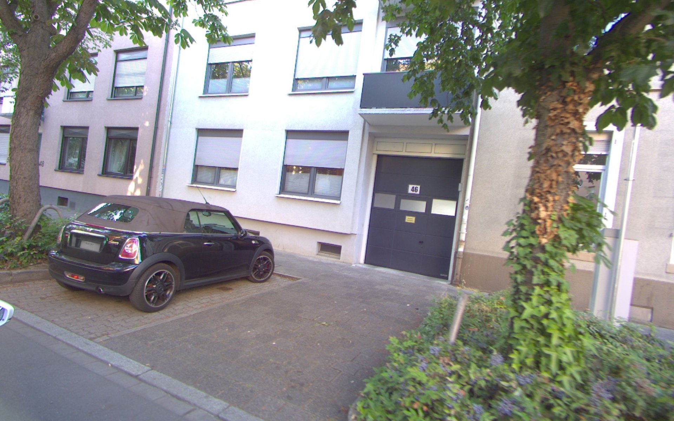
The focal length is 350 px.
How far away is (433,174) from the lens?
30.2ft

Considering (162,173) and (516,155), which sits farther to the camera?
(162,173)

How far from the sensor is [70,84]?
7198mm

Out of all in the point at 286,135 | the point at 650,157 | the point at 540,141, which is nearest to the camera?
the point at 540,141

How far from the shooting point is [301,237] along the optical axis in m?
10.2

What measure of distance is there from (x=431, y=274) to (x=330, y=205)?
128 inches

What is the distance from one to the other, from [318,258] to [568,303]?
7782 millimetres

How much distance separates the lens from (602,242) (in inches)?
96.9

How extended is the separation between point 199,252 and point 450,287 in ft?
18.1

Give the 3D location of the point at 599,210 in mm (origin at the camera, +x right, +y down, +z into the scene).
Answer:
(1861, -67, 2473)

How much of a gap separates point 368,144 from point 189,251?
5.86 metres

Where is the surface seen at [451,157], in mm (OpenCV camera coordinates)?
(2897, -1549, 8890)

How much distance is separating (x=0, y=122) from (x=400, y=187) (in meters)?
21.2

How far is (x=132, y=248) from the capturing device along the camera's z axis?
4266 mm

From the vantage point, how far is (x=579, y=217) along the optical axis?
2491 mm

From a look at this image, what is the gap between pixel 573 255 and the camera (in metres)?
2.57

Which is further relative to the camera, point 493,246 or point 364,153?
point 364,153

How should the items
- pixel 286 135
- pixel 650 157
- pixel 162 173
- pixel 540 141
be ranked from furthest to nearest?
pixel 162 173 > pixel 286 135 > pixel 650 157 > pixel 540 141

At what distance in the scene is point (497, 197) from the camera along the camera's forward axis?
313 inches

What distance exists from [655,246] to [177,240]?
28.2 ft

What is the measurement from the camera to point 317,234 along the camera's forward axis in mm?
9971

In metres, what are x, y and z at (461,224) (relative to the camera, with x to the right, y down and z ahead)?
(2.93, 0.10, 8.25)

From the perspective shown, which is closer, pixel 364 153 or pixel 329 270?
pixel 329 270
